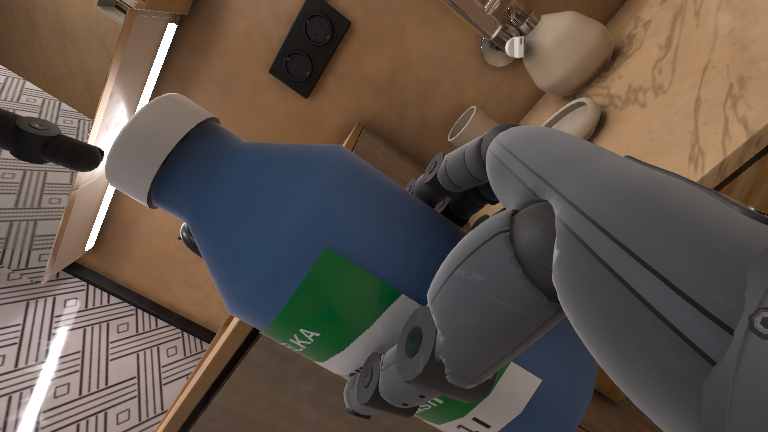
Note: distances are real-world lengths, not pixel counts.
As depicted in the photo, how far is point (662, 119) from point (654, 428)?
0.377m

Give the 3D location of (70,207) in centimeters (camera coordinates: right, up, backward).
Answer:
(-58.9, 1.6, -67.6)

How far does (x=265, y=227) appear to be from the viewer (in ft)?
0.414

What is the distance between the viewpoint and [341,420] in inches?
13.03

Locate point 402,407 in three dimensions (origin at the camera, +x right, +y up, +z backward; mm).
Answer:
(6, -65, -122)

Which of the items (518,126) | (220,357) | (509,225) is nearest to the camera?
(509,225)

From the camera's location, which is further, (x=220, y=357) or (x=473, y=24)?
(x=473, y=24)

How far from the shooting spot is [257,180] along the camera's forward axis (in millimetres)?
134

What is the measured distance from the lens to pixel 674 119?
1.182ft

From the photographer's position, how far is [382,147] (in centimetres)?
66.6

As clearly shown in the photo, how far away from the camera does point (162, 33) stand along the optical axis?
0.618 m

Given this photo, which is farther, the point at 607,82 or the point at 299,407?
the point at 607,82

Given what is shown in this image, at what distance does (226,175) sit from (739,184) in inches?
15.60

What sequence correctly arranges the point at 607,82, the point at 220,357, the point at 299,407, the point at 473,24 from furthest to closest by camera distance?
1. the point at 473,24
2. the point at 607,82
3. the point at 299,407
4. the point at 220,357

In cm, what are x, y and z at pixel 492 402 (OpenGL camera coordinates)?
(4.4, -7.6, -14.6)

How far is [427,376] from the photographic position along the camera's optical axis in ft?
0.323

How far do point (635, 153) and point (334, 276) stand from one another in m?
0.389

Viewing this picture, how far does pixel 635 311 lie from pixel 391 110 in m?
0.670

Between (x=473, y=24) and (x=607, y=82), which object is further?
(x=473, y=24)

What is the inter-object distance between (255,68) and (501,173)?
67.8cm

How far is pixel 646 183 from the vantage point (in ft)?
0.228

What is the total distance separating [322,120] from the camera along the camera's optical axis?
0.705m
